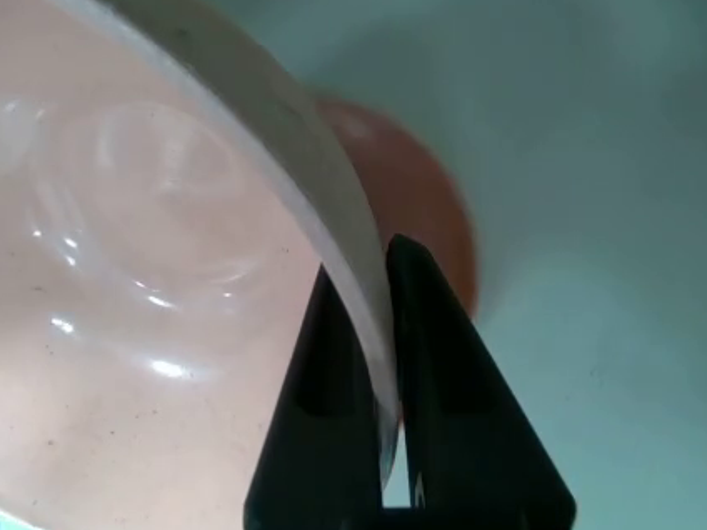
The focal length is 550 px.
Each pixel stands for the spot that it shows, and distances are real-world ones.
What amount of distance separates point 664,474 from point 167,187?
6.44 inches

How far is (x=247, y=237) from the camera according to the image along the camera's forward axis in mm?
145

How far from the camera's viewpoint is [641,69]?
0.749 feet

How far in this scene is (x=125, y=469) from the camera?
15.1 centimetres

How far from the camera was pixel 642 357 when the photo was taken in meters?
0.173

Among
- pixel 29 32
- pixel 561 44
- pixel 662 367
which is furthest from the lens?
pixel 561 44

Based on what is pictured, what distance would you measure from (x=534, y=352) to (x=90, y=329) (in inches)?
5.49

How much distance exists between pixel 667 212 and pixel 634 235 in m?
0.017

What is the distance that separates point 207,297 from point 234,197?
0.111ft

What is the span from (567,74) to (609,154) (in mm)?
43

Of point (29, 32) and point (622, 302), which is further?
point (622, 302)

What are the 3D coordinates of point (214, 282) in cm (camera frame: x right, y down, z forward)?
(-4.0, 0.5, 15.5)

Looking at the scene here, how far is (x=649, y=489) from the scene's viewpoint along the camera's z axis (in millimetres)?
158

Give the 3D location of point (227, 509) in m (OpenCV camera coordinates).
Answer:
(-0.034, 0.066, 0.145)

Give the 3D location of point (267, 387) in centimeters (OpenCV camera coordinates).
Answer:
(-2.4, 3.5, 15.0)

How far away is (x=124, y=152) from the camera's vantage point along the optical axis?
14.0 centimetres

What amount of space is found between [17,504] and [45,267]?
66 mm

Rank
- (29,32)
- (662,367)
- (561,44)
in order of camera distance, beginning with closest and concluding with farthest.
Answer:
(29,32), (662,367), (561,44)

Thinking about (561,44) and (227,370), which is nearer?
(227,370)

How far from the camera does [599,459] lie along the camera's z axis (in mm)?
163

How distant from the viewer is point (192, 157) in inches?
5.40

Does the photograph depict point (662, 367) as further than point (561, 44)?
No

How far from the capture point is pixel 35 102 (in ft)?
0.437
